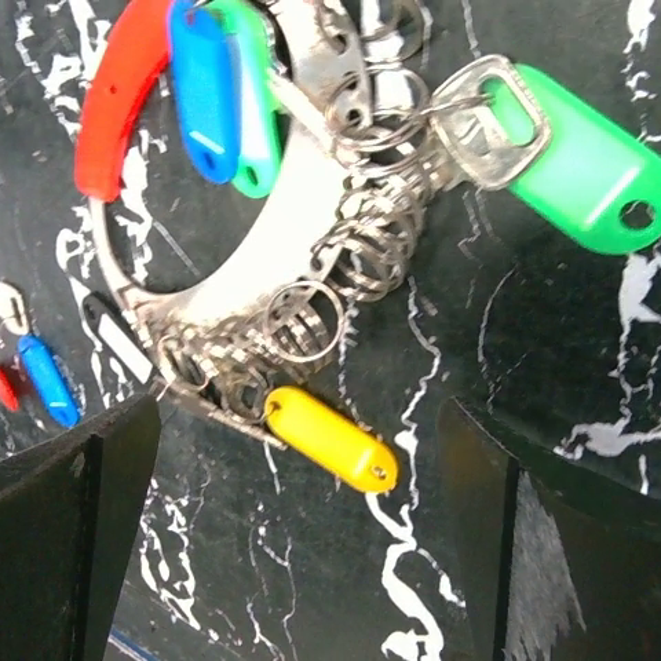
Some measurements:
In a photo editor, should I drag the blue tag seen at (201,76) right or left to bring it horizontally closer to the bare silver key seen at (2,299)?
Left
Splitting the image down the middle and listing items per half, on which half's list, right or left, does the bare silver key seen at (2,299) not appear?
Right
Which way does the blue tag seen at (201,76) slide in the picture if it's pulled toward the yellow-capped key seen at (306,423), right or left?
Right
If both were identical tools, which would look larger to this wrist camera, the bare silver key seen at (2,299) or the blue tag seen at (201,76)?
The blue tag
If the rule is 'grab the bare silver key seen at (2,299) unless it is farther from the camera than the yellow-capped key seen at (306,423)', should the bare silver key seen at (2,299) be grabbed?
No
